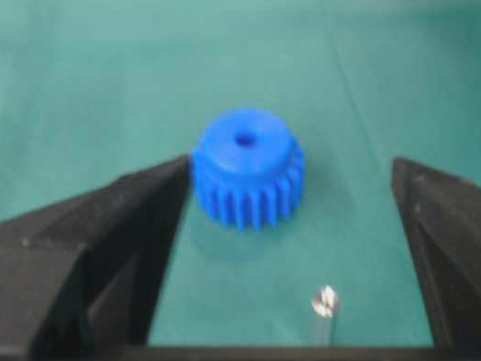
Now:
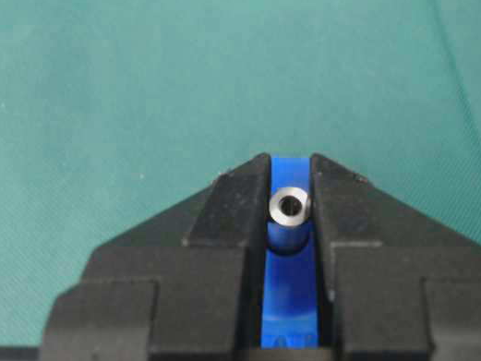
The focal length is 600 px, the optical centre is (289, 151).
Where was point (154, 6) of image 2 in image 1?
[172, 65]
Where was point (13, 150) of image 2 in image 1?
[91, 135]
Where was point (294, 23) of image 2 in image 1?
[255, 71]
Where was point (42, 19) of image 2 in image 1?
[105, 72]
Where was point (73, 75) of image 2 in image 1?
[125, 98]
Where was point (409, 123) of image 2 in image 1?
[322, 116]
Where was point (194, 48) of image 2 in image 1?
[196, 84]
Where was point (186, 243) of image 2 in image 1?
on the gripper
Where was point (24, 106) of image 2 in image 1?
[96, 114]
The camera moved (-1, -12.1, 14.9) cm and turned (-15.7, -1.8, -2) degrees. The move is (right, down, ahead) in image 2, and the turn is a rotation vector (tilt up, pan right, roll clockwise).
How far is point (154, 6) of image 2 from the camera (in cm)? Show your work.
Same point in image 1: (172, 65)
Lens distortion: small
Without the rotation = (172, 65) rotated by (15.7, 1.8, 2) degrees = (189, -117)
Parallax in y = -117 - 6 = -123 px
Pixels from centre = -117 - 151 = -268 px
Depth = (focal length * move down - pixels from centre * move ahead) / parallax = (600 * (-12.1) - (-268) * 14.9) / (-123) = (-7260 - (-3993.2)) / (-123) = -3266.8 / (-123) = 26.6 cm
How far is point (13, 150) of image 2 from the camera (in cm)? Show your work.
Same point in image 1: (91, 135)
Lens distortion: small
Without the rotation = (91, 135) rotated by (15.7, 1.8, 2) degrees = (107, -41)
Parallax in y = -41 - 150 = -191 px
Pixels from centre = -41 - 151 = -192 px
Depth = (focal length * move down - pixels from centre * move ahead) / parallax = (600 * (-12.1) - (-192) * 14.9) / (-191) = (-7260 - (-2860.8)) / (-191) = -4399.2 / (-191) = 23.0 cm
